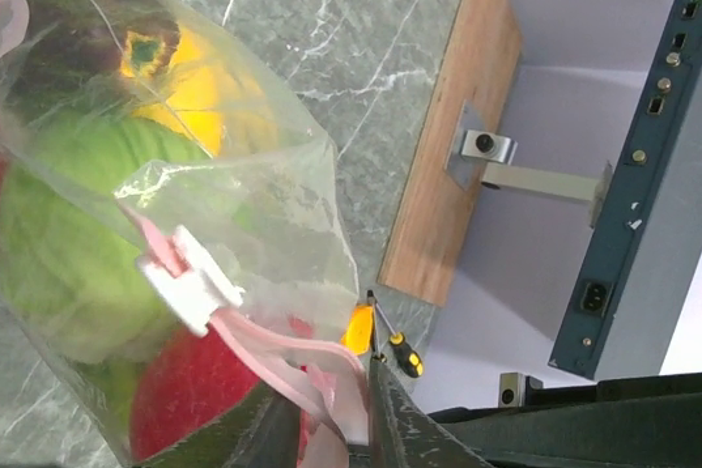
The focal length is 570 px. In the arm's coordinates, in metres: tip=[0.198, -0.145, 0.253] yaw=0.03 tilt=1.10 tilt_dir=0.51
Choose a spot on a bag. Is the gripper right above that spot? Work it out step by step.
Bag: pixel (107, 114)
Going straight down, the gripper lands at: (141, 302)
Offset right in the picture ≈ 0.014 m (as if seen from straight overhead; perspective puts the point's pixel left of the landing spot)
Offset up in the picture ≈ 0.056 m
Picture right, in the arm's axes = (cos(yaw), sin(yaw)) = (cos(0.03), sin(0.03)) = (1.000, 0.030)
Picture up, in the arm's axes = (-sin(yaw), cos(yaw)) = (-0.030, 1.000)
Move = offset right * picture right + offset up * picture up = 0.014 * (1.000, 0.030) + 0.056 * (-0.030, 1.000) = (0.012, 0.056) m
Target = tip + move = (0.198, -0.145) + (0.012, 0.056) = (0.210, -0.089) m
Distance to move = sqrt(0.012^2 + 0.056^2) = 0.057 m
Lined up (within 0.02 m)? 0.057 >= 0.02, so no
